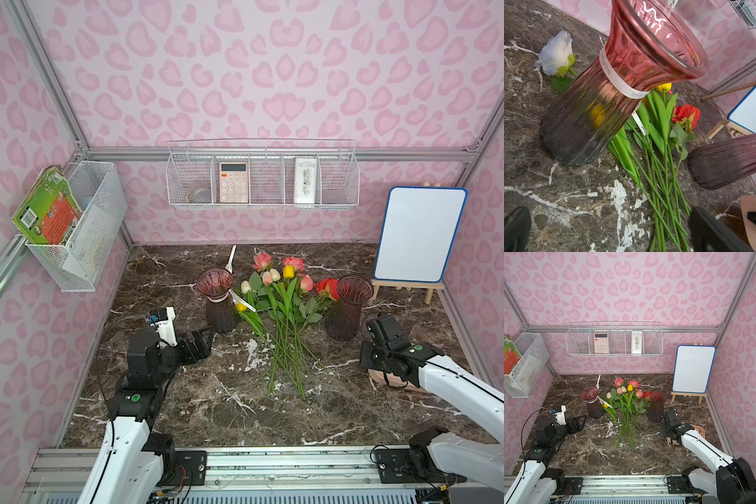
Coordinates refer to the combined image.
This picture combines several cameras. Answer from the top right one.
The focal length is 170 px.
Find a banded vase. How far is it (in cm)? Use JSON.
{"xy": [608, 99], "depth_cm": 16.5}
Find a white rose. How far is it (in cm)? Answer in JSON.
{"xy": [556, 54], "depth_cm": 27.9}
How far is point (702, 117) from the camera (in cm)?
63.1
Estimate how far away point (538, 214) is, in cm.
21.4
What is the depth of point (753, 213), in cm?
39.4
